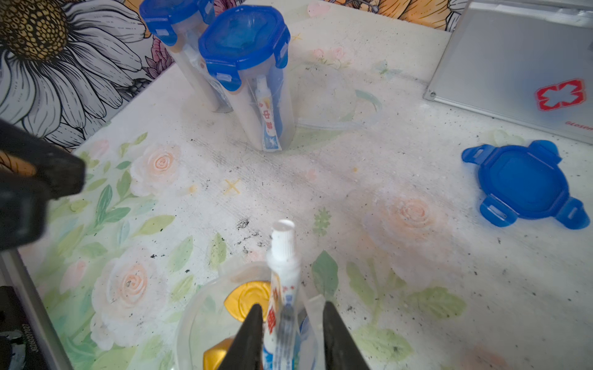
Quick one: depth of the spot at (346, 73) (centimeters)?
35.3 centimeters
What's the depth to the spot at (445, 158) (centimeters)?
27.2 centimeters
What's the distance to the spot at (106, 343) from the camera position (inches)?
9.6 inches
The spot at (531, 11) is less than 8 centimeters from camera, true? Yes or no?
no
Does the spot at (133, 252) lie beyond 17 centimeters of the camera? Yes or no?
yes
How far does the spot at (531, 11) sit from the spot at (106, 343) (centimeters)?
55.5 centimeters
